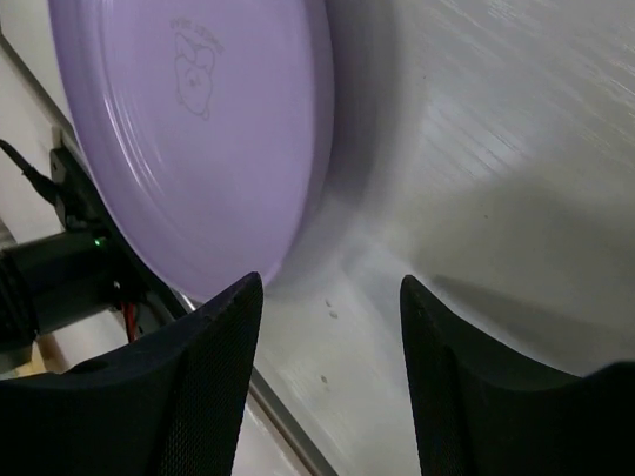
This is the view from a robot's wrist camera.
- Check which of pixel (458, 223) and pixel (89, 220) is farther from the camera. Tell me briefly.
- Pixel (89, 220).
- the depth at pixel (509, 143)? Tell me briefly.
- I'd estimate 11.7cm.
- Camera distance of pixel (192, 377)? Tell me briefly.
- Roughly 8.5cm.
- What is the depth separation between pixel (138, 9) and pixel (61, 212), the farther of the two? Tell me briefly.
- It's 16.1cm deeper.
